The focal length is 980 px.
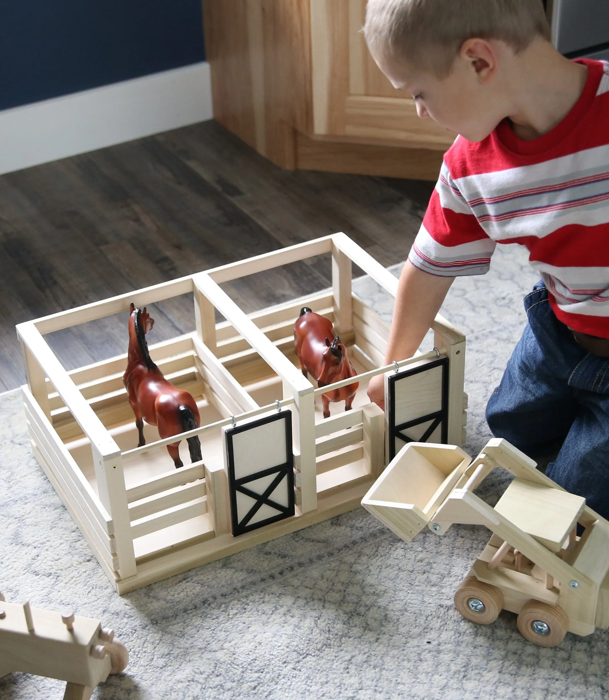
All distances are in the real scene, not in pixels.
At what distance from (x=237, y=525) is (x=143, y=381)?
0.22 m

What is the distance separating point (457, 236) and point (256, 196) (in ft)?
3.14

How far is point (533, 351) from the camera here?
1.23m

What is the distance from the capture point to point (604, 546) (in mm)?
1063

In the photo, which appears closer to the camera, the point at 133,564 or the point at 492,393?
the point at 133,564

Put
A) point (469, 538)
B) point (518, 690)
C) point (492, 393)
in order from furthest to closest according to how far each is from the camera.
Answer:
point (492, 393)
point (469, 538)
point (518, 690)

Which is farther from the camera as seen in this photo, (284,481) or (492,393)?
(492,393)

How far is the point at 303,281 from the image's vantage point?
5.77 ft

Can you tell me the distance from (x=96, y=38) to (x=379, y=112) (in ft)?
2.25

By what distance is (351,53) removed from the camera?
186 cm

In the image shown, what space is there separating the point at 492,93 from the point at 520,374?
0.43m

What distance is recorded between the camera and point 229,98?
7.38 feet

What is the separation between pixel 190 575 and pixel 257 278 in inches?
28.8

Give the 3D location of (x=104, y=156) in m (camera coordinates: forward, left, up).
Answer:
(2.21, 0.45, 0.43)

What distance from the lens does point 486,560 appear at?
3.56 feet

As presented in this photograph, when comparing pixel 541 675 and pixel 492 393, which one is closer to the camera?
pixel 541 675

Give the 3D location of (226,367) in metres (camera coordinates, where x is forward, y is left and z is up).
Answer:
(1.40, 0.11, -0.03)

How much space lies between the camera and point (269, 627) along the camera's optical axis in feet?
3.60

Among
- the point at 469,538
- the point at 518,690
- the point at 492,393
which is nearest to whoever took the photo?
the point at 518,690

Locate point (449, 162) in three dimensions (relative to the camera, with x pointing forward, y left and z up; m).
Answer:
(1.10, -0.16, 0.21)

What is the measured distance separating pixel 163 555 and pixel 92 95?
1.33 metres

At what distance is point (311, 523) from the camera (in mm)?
1228

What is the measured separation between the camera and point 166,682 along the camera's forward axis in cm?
104
